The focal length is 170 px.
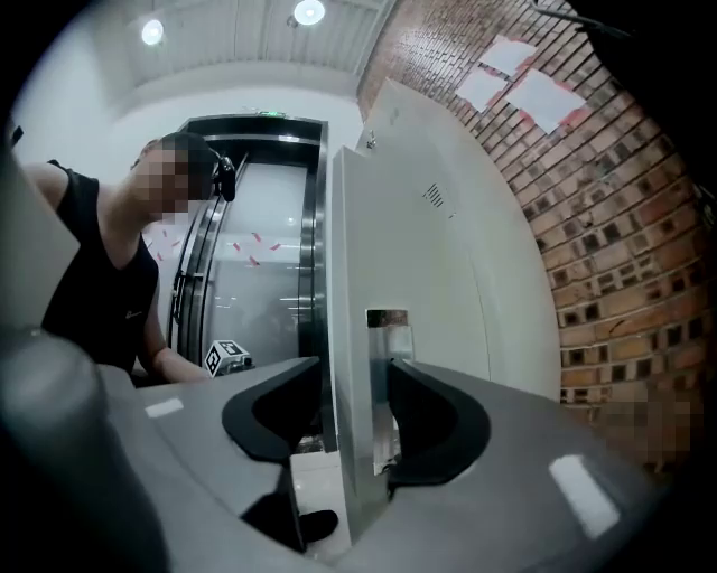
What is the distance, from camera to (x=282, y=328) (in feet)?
3.501

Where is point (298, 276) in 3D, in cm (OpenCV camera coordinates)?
(-44.6, -4.6, 120.2)

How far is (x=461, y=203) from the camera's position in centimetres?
27.7

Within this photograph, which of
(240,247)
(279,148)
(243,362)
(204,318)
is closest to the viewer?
(243,362)

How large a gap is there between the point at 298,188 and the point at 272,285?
3.200 ft

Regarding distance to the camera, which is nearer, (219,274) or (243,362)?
(243,362)

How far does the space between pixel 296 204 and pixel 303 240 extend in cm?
39.7

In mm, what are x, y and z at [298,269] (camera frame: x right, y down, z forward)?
(-453, -106, 1219)

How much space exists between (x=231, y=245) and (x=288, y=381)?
1454mm

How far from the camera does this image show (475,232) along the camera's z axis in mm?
256

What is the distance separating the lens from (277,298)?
1115 millimetres

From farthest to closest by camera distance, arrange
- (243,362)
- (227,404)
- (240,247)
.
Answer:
(240,247) → (243,362) → (227,404)

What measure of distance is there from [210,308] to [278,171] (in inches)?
55.40

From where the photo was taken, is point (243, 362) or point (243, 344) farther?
point (243, 344)

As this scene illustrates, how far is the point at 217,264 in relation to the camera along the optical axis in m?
1.040

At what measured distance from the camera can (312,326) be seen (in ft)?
3.605

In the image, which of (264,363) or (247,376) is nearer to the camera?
(247,376)

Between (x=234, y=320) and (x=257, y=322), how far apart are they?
0.529ft

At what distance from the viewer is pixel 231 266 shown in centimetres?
107.0

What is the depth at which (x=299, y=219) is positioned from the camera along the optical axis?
1348 millimetres

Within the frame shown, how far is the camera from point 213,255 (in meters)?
1.041

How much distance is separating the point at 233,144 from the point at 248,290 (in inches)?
61.91

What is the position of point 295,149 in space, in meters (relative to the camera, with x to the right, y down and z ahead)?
(-0.666, -1.395, 1.430)
